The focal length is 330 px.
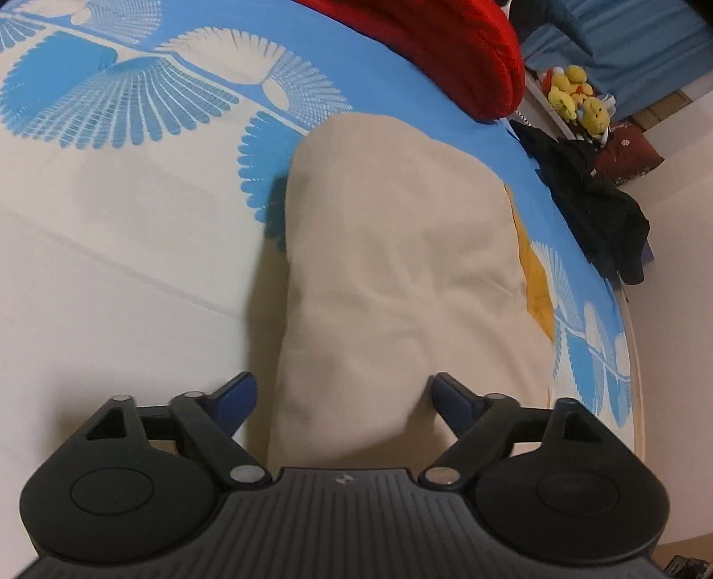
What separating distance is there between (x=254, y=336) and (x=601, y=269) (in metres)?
1.09

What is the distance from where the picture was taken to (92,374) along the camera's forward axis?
142 mm

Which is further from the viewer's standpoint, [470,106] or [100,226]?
[470,106]

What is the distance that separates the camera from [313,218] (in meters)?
0.16

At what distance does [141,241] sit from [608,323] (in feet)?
3.51

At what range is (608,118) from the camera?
96.6 cm

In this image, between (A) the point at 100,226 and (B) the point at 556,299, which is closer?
(A) the point at 100,226

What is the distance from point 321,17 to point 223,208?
528 millimetres

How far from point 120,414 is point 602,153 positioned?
1.77 meters

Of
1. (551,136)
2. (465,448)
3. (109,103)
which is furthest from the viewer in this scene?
(551,136)

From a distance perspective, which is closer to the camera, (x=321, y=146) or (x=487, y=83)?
(x=321, y=146)

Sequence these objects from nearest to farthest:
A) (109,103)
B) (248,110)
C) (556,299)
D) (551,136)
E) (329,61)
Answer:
(109,103), (248,110), (329,61), (556,299), (551,136)

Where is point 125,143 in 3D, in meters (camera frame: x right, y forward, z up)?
(-0.175, 0.195, 0.120)

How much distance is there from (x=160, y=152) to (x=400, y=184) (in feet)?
0.61

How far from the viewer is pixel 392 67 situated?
51.0 centimetres

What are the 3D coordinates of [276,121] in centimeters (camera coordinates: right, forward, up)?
(-7.3, 29.2, 17.5)

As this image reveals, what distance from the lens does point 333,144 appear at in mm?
181

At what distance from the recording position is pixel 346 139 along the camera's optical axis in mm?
183

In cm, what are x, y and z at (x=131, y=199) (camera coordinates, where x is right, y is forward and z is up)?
(-15.2, 18.8, 6.8)

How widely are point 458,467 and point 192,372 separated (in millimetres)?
164

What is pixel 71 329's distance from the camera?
142 mm

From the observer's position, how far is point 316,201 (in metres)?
0.17

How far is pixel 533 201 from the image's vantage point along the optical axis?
653 millimetres
